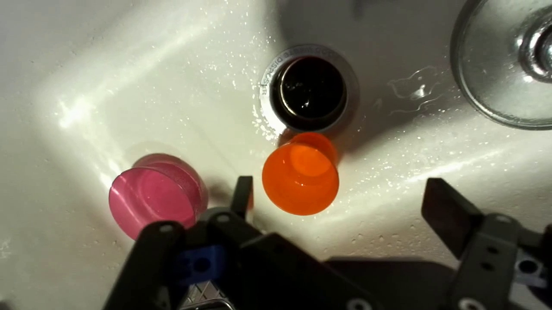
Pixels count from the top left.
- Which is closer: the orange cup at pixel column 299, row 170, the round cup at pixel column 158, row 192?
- The orange cup.
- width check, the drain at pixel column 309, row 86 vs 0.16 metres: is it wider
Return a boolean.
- False
